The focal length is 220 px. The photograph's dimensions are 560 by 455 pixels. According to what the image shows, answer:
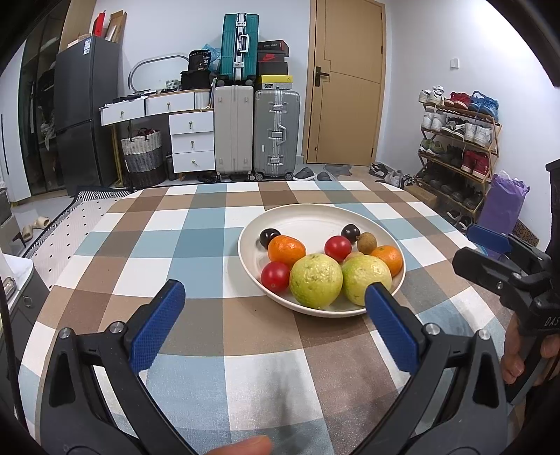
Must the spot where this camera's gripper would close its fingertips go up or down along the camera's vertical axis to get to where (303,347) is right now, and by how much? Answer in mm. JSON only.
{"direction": "down", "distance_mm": 72}

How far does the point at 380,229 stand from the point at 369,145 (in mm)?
2327

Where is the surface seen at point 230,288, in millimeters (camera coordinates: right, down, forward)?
(-45, 71, 211)

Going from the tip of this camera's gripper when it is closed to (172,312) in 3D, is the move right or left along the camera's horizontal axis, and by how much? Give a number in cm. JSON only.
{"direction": "left", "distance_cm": 4.9}

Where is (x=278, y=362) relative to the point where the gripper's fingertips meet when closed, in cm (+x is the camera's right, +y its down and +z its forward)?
(0.3, 7.8, 1.4)

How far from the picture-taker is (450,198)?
3.725ft

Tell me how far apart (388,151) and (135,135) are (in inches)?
98.83

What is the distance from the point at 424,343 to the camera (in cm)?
5.4

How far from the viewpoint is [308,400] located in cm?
11.5

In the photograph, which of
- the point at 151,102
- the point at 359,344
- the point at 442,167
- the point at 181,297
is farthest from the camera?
the point at 442,167

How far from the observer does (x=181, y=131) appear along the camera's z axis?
137.4cm

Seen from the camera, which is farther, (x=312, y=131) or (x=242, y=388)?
(x=312, y=131)

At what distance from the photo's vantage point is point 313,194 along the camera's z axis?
42.5cm

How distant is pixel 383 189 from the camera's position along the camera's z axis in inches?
18.86

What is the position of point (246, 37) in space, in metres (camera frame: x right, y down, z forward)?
(-0.198, -1.316, 1.130)

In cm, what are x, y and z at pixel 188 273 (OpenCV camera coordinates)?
(-9.6, 6.0, 22.3)

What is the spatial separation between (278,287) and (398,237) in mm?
228

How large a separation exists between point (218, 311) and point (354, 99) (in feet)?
7.764

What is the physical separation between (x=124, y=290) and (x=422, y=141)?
6.184 ft

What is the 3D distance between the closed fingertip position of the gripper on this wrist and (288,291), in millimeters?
78

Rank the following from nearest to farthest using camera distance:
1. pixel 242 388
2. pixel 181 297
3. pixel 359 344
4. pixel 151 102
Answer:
pixel 181 297, pixel 242 388, pixel 359 344, pixel 151 102

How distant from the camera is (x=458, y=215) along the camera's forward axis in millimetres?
1111

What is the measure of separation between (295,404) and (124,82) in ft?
7.580

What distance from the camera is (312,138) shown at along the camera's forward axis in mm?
2066

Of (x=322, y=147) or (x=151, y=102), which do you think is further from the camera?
(x=322, y=147)

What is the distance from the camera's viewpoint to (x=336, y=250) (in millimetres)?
238

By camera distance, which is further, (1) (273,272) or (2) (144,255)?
(2) (144,255)
